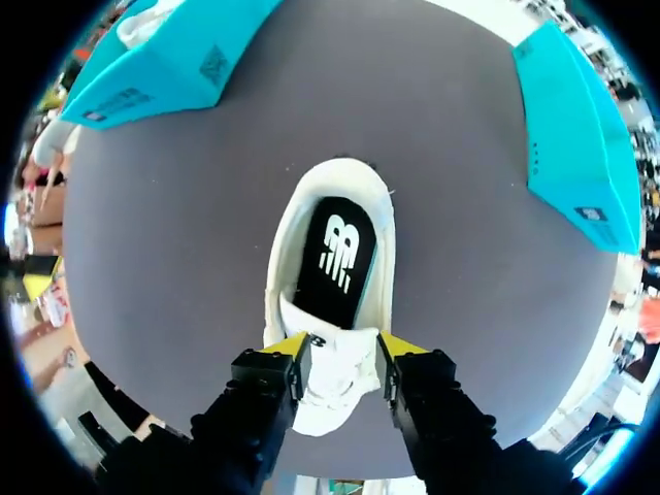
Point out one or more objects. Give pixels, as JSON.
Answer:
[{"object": "soft tongue", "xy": [330, 373]}]

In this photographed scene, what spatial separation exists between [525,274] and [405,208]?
20.8 cm

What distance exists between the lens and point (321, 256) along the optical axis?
0.179 meters

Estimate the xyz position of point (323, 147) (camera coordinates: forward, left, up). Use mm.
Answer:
(196, 21, 104)

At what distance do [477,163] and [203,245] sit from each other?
327 mm

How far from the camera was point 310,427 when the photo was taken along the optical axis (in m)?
0.179

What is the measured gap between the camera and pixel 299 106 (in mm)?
187

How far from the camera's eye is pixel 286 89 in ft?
0.598

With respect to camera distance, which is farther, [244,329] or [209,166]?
[244,329]

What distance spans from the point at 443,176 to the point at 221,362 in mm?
354

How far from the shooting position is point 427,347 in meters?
0.234

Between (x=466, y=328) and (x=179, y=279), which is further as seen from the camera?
(x=466, y=328)

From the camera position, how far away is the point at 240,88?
178mm

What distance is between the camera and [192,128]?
183 millimetres

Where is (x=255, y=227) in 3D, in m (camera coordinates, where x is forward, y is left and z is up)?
(0.206, 0.090, 0.027)

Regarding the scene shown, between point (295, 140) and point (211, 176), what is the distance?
0.328 ft

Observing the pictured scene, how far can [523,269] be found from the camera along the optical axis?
0.738ft

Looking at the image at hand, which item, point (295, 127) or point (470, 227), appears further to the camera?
point (470, 227)
